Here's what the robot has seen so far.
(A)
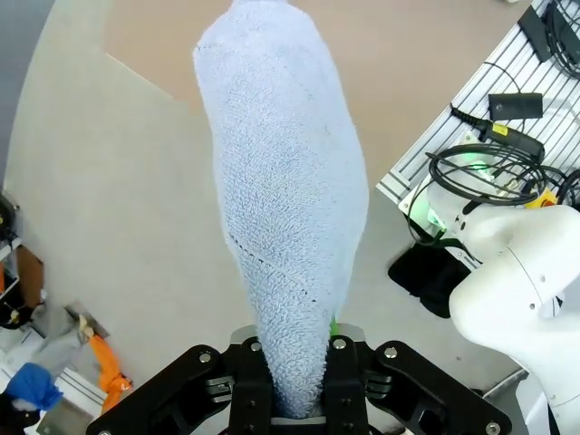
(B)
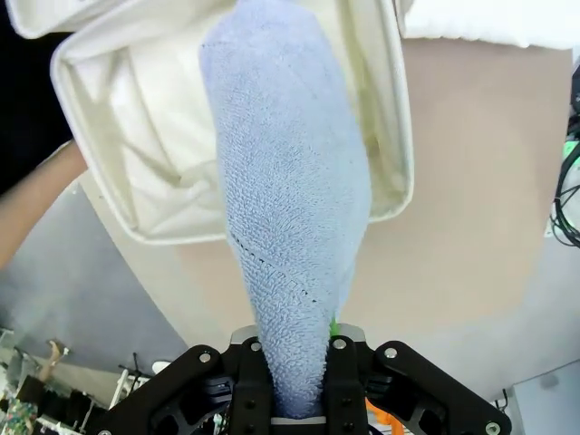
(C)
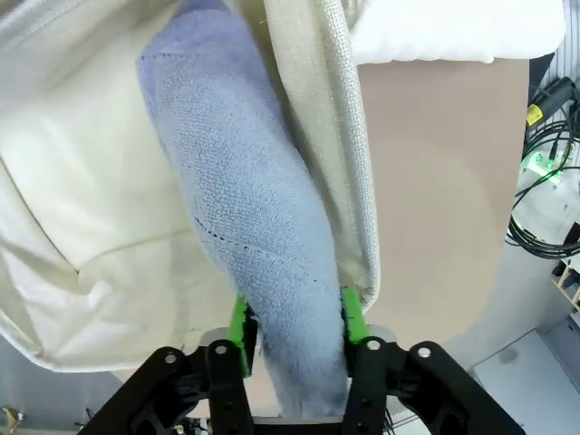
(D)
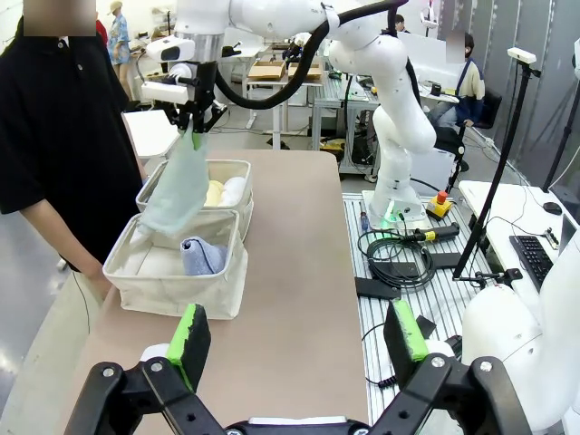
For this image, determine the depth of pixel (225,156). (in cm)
123.9cm.

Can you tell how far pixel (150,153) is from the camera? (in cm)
129.4cm.

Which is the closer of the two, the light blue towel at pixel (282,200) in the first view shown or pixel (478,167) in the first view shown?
The light blue towel at pixel (282,200) in the first view shown.

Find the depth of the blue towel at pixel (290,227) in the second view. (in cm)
12.6cm.

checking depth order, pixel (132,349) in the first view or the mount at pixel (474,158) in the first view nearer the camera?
The mount at pixel (474,158) in the first view.

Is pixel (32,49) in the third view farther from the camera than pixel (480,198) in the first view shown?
No.

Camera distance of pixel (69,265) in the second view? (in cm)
195.7cm.

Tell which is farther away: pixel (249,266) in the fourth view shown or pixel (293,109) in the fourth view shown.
Pixel (293,109) in the fourth view shown.

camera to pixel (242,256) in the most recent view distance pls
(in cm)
78.8cm.

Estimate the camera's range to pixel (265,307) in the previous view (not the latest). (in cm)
12.1cm.

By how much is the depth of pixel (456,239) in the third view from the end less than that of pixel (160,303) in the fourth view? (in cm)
21.4cm.

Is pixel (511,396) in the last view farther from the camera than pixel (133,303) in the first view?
No.

